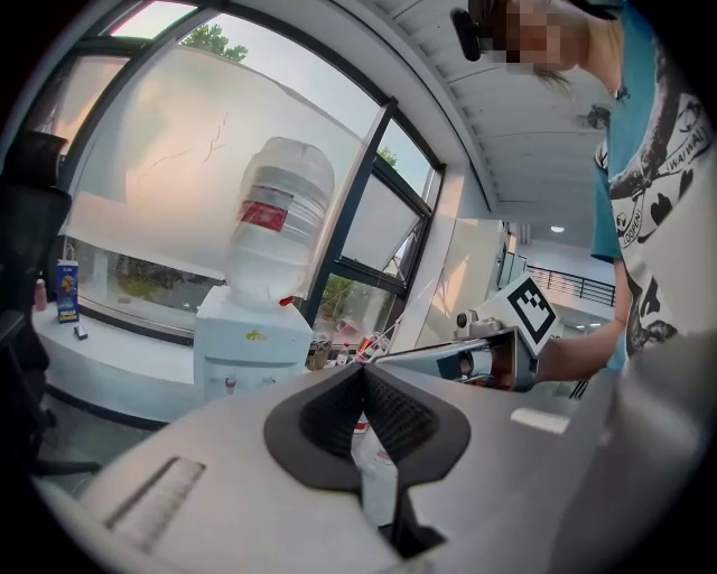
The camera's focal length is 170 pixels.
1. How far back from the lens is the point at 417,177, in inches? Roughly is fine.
60 in
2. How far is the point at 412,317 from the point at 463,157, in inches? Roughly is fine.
70 in
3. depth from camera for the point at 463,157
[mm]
1378 mm
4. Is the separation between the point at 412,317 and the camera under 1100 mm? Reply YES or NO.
NO
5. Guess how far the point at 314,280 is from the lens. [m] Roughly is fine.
1.01 m
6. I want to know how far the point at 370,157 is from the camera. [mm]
1019 mm
